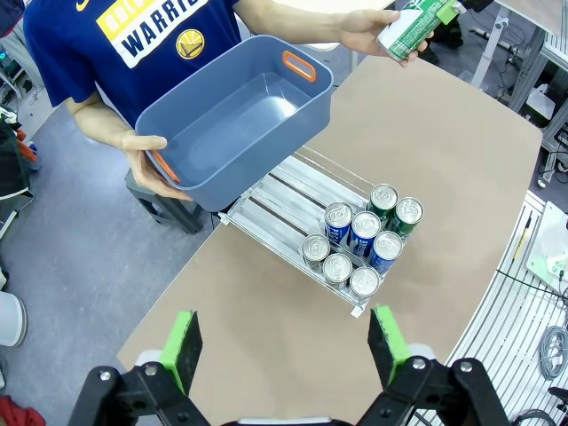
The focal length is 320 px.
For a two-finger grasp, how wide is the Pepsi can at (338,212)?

4.4 centimetres wide.

